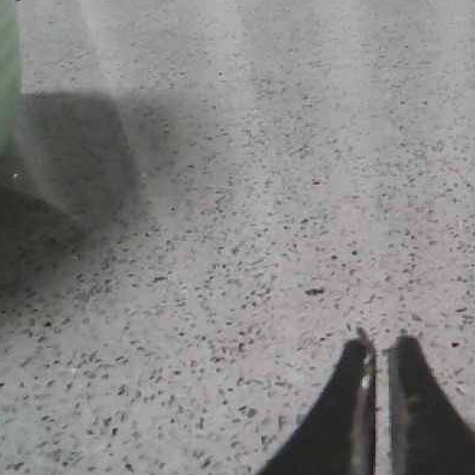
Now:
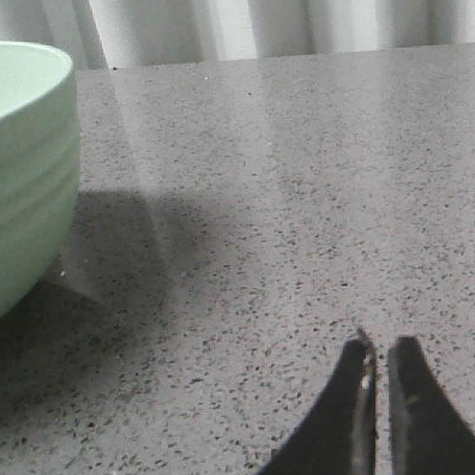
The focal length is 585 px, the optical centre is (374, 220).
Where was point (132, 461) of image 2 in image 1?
[92, 358]
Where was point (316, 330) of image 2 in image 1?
[286, 228]
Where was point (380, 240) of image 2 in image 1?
[355, 138]
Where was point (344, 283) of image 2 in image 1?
[316, 182]
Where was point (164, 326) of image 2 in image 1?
[125, 226]
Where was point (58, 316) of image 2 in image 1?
[10, 218]
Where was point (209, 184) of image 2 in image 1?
[171, 83]
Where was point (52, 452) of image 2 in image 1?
[6, 352]
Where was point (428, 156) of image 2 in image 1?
[407, 53]
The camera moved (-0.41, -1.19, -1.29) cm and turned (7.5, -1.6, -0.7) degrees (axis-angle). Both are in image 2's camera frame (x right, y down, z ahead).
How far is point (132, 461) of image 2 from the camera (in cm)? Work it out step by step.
Match in image 1: (92, 358)
Lens distortion: small
Corrected for the turn = (92, 358) rotated by (-7.5, 1.6, 0.7) degrees = (99, 436)
Disparity in x = 99 - 132 = -33 px
Pixels from centre = 99 - 374 = -275 px
Depth = (focal length * move right - pixels from centre * move ahead) / disparity = (585 * (-0.41) - (-275) * (-1.29)) / (-33) = (-239.85 - 354.75) / (-33) = -594.6 / (-33) = 18.0 cm
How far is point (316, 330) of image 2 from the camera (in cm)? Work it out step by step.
Match in image 1: (286, 228)
Lens distortion: small
Corrected for the turn = (286, 228) rotated by (-7.5, 1.6, 0.7) degrees = (301, 304)
Disparity in y = 304 - 330 = -26 px
Pixels from centre = 304 - 220 = 84 px
Depth = (focal length * move down - pixels from centre * move ahead) / disparity = (585 * (-1.19) - 84 * (-1.29)) / (-26) = (-696.15 - (-108.36)) / (-26) = -587.79 / (-26) = 22.6 cm
